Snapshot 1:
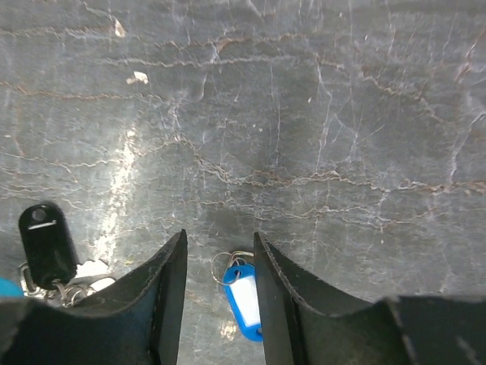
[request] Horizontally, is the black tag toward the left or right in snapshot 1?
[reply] Left
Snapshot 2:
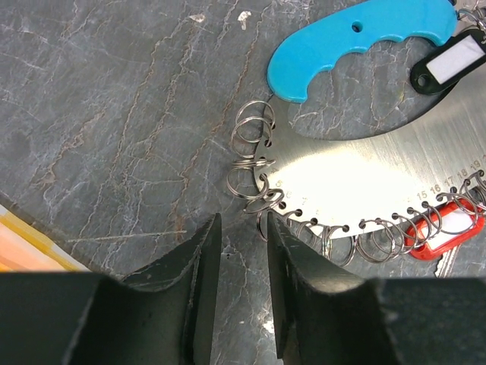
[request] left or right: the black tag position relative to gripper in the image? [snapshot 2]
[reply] Right
